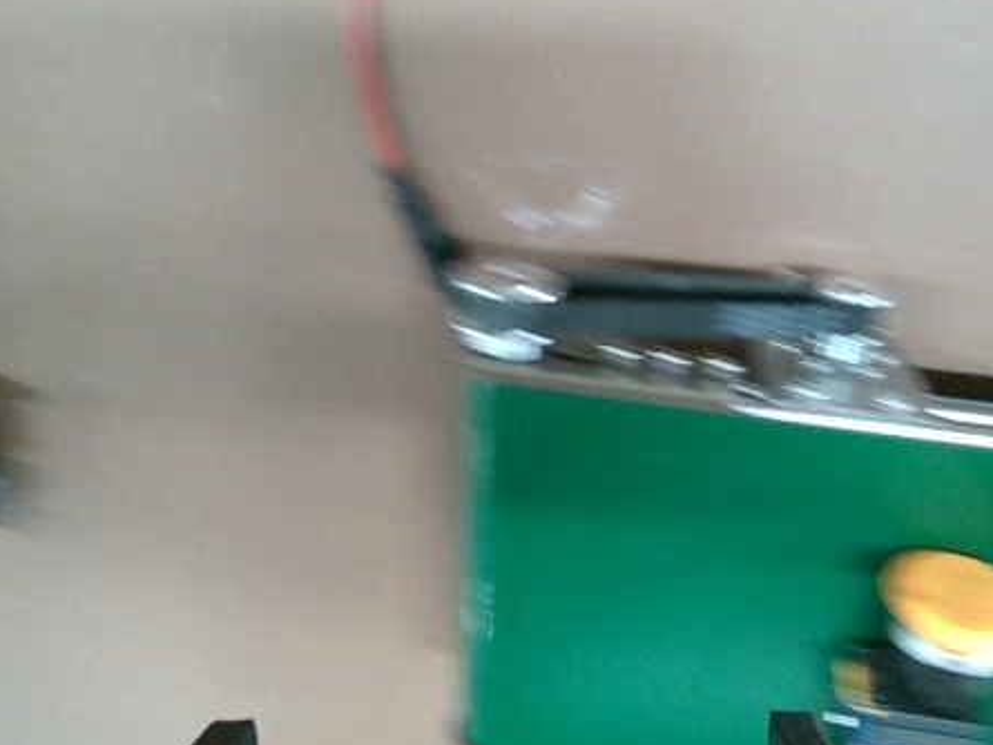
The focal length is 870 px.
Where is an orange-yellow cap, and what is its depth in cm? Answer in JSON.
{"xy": [956, 601], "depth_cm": 24.8}
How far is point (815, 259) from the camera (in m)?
0.288
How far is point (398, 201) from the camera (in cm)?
29.3
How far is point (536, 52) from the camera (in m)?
0.268
